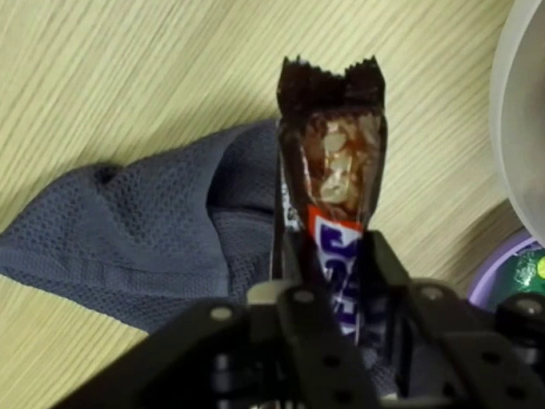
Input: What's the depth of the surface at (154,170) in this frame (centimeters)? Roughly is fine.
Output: ~35 cm.
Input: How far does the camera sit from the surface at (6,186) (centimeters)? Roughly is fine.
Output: ~39 cm.
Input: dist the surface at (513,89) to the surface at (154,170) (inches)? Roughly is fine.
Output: ~8 in.
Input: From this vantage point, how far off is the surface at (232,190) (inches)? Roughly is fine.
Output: ~14 in.
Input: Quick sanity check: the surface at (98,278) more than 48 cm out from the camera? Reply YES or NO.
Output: NO.
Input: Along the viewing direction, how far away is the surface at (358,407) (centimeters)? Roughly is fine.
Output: ~9 cm.
